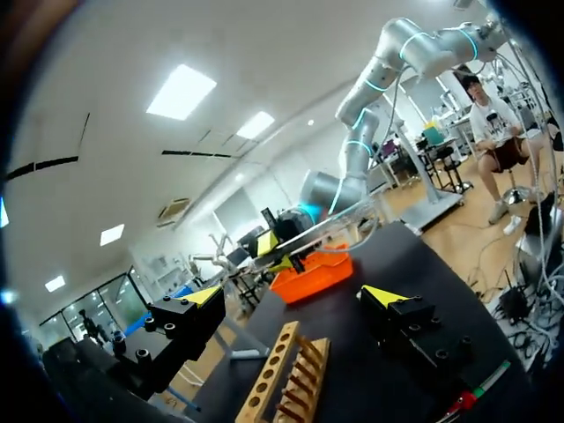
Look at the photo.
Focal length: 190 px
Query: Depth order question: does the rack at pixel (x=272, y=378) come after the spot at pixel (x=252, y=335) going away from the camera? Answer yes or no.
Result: No
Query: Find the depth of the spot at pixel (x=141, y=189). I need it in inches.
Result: 88.8 in
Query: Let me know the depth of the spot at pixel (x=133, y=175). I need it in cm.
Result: 185.4 cm
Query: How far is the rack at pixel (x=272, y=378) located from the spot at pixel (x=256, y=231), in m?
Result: 5.884 m
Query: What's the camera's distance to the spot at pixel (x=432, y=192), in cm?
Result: 187.9 cm
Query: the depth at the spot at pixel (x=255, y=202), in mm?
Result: 5830 mm
